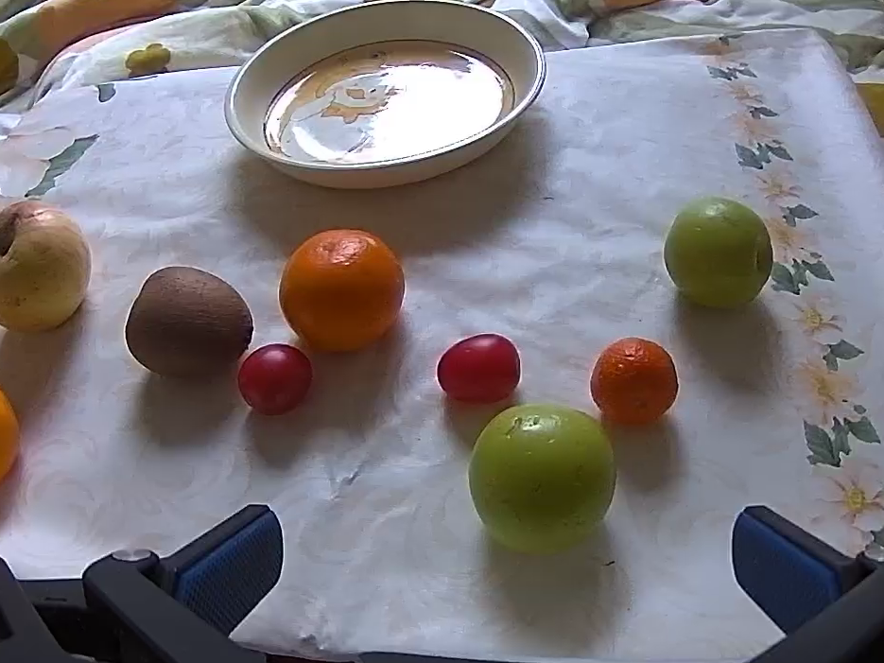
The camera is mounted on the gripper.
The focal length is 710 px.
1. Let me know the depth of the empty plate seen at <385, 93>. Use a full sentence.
The depth of the empty plate seen at <385, 93> is 42.8 centimeters.
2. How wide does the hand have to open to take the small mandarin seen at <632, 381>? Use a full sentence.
To fit around the small mandarin seen at <632, 381>, the fingers should spread 3.5 centimeters.
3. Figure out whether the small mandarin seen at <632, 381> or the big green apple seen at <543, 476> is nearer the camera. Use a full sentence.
Depth-wise, of the big green apple seen at <543, 476> and the small mandarin seen at <632, 381>, the nearer is the big green apple.
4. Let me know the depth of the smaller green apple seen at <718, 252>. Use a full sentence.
Relative to the camera, the smaller green apple seen at <718, 252> sits at a depth of 29.8 centimeters.
